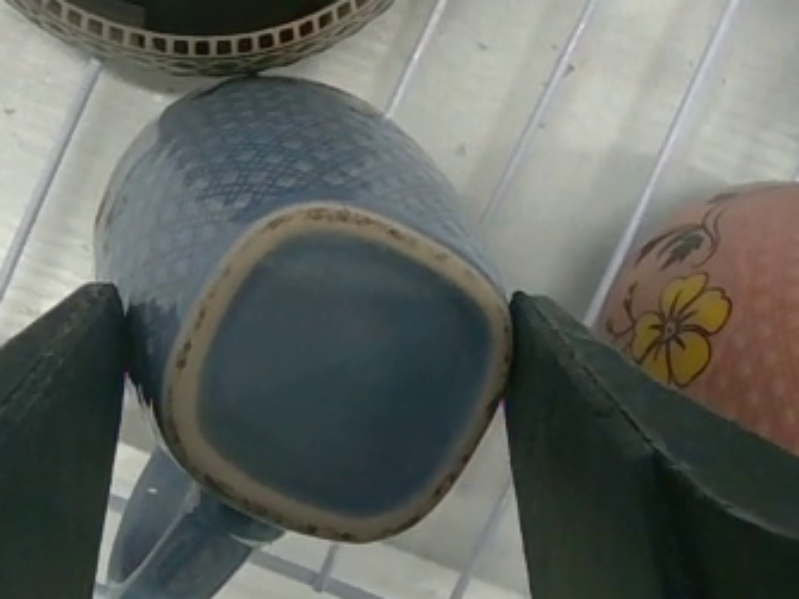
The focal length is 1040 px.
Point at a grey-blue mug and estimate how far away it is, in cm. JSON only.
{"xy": [285, 246], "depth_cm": 12.5}
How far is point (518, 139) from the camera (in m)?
0.252
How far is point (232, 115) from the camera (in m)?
0.167
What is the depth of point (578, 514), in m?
0.102
